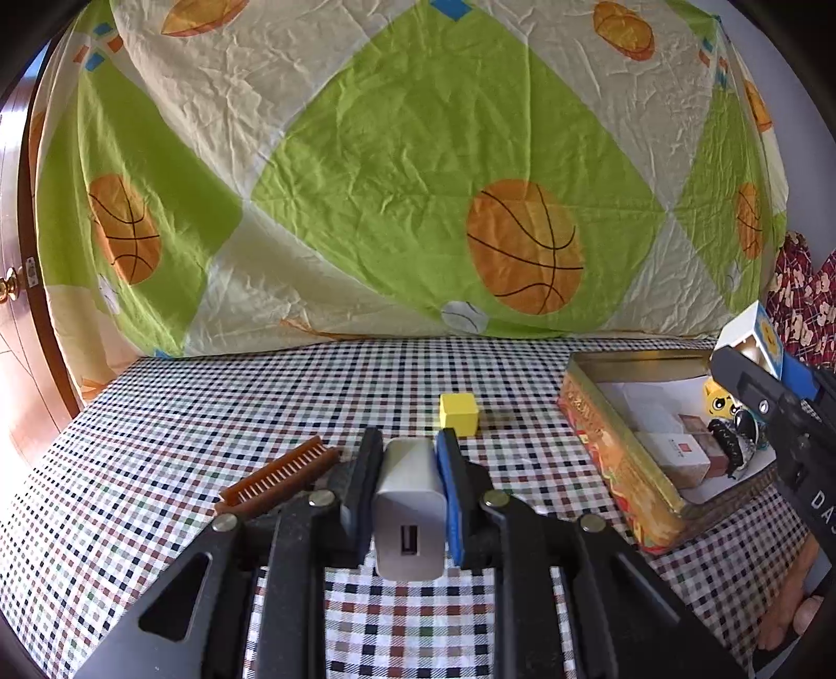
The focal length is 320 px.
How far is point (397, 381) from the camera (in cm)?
33.4
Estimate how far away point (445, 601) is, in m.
0.132
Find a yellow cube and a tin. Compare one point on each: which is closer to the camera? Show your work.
Yellow cube: at (459, 413), depth ≈ 24.7 cm
Tin: at (612, 444), depth ≈ 19.2 cm
Depths: 19.2 < 24.7
Answer: tin
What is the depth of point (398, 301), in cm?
37.6
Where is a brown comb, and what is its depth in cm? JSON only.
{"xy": [280, 476], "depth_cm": 20.0}
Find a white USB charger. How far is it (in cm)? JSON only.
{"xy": [410, 515], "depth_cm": 8.1}
